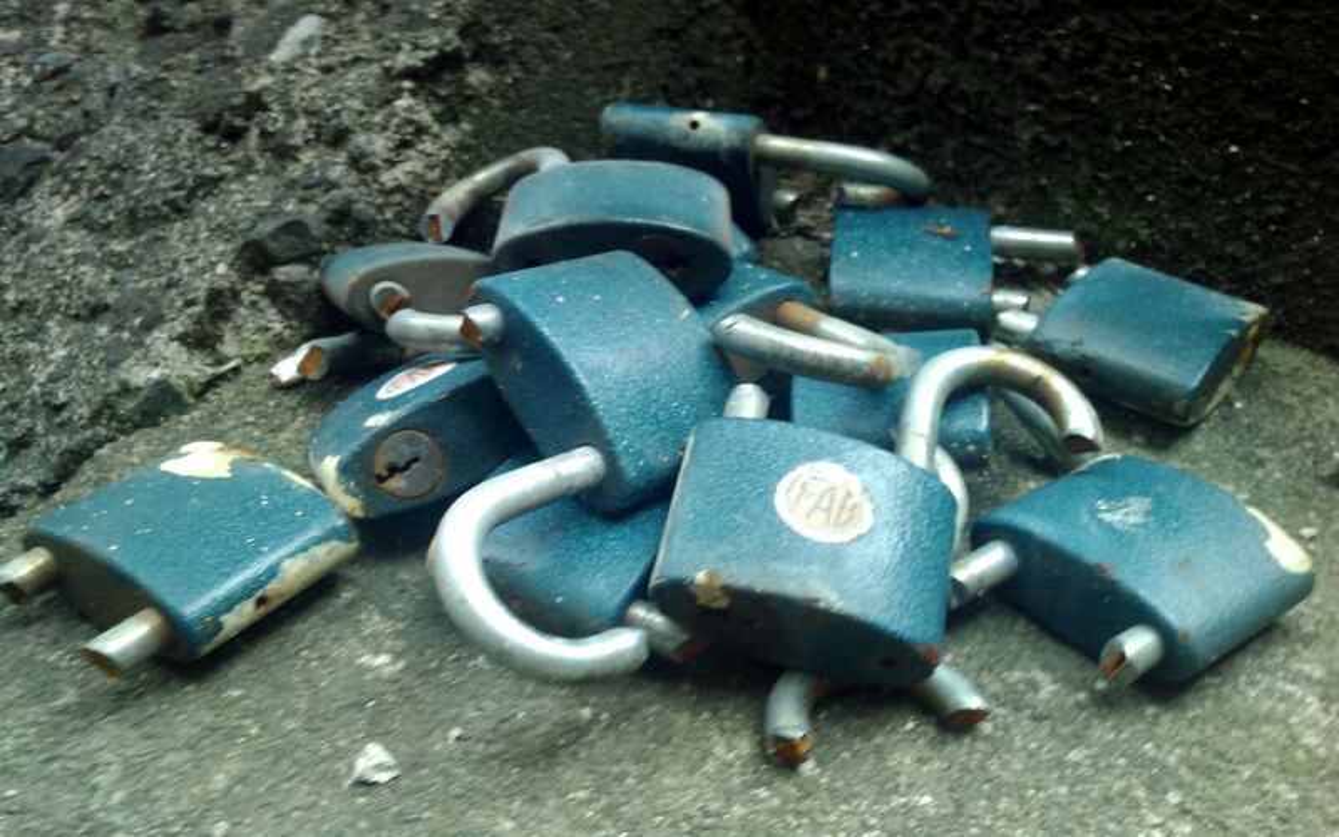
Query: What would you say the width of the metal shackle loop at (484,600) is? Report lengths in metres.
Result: roughly 0.034 metres
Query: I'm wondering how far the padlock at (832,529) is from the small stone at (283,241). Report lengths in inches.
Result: roughly 6.1 inches
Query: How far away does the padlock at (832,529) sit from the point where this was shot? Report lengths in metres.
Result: roughly 0.316 metres
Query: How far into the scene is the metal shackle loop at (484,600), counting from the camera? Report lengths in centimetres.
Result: roughly 30.8 centimetres
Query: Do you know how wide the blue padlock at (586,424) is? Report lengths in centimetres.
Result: roughly 4.3 centimetres
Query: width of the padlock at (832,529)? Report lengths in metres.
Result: roughly 0.050 metres
